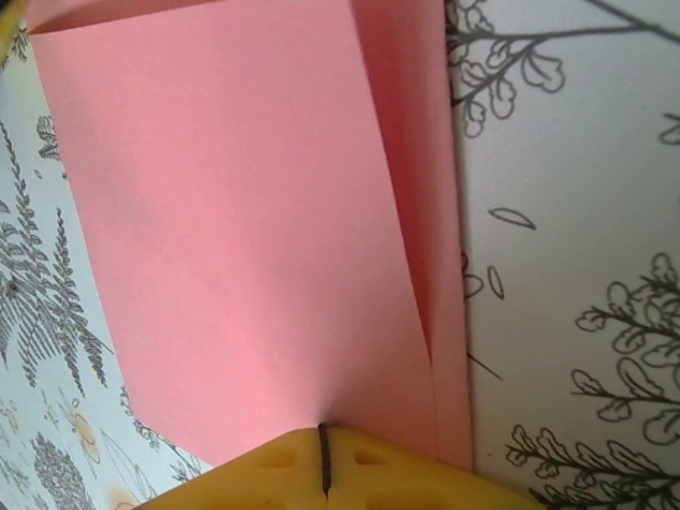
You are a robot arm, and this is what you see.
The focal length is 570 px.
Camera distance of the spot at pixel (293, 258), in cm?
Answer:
Roughly 8.3 centimeters from the viewpoint.
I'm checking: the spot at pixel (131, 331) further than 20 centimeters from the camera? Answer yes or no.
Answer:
no
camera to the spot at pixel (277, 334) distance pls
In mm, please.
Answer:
92 millimeters from the camera.
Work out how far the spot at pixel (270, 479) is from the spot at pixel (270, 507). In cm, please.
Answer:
Just about 0.4 centimeters.
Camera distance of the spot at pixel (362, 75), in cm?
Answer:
Somewhere near 6.5 centimeters.
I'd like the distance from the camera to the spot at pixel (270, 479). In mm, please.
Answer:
That's 73 millimeters.
